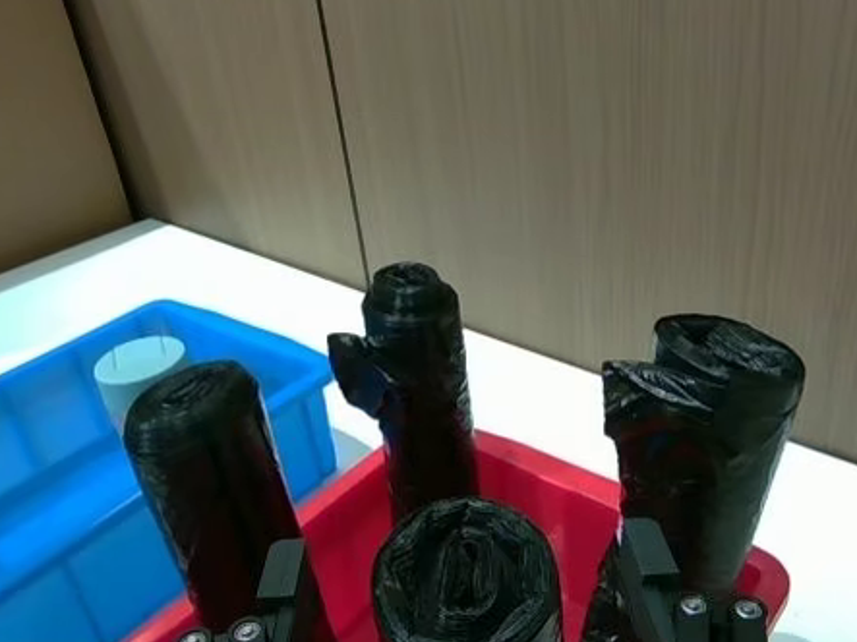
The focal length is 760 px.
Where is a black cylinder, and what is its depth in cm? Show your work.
Location: (465, 573)
Edges: (376, 612), (559, 598)
Apparent size = √((559 - 376)² + (612 - 598)²) = 184 px
True size ≈ 3.9 cm
Distance = focal length × true size / apparent size = 760 × 3.9 / 184 = 16.1 cm
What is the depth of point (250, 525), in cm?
23.9
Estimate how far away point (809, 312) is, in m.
0.40
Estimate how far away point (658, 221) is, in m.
0.44
